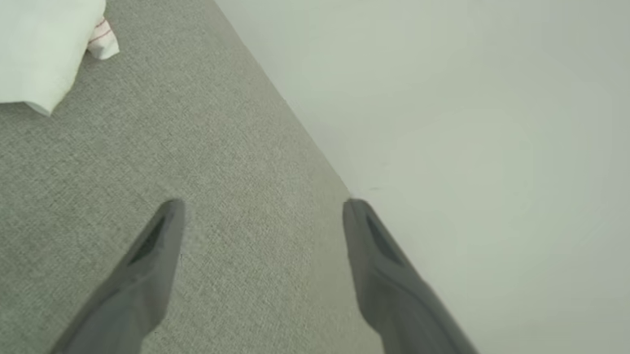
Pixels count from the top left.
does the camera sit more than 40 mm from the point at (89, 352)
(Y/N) Y
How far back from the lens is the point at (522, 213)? 718 mm
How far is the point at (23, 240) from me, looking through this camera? 137 mm
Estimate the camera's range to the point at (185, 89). 269 mm
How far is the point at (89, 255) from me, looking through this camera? 157 mm
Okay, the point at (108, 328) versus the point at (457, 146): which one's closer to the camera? the point at (108, 328)
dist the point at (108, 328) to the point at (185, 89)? 230 mm
